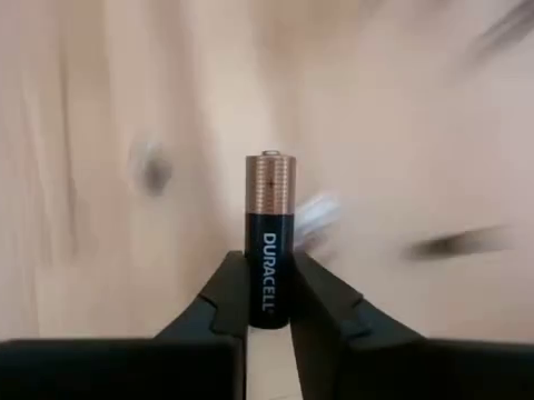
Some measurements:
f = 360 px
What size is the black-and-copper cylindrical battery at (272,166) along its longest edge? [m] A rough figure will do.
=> 0.05 metres
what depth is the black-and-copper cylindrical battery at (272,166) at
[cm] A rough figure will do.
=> 9 centimetres
